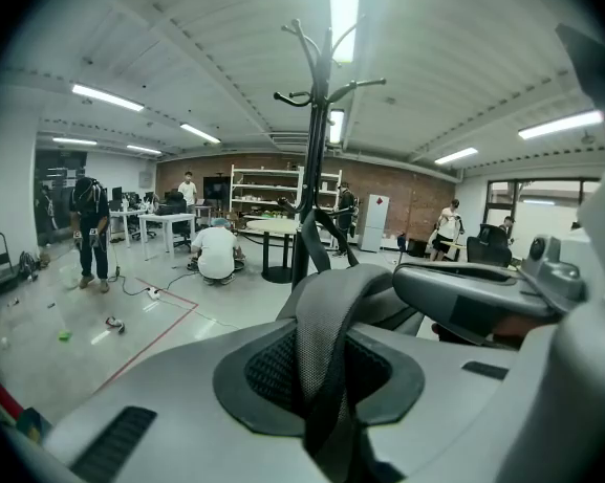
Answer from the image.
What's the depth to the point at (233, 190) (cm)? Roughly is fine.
425 cm
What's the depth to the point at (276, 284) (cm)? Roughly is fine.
199 cm
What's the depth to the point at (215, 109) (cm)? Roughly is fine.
235 cm
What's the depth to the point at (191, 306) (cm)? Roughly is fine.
135 cm
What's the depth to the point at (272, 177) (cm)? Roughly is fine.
403 cm
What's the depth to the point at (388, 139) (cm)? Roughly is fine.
300 cm
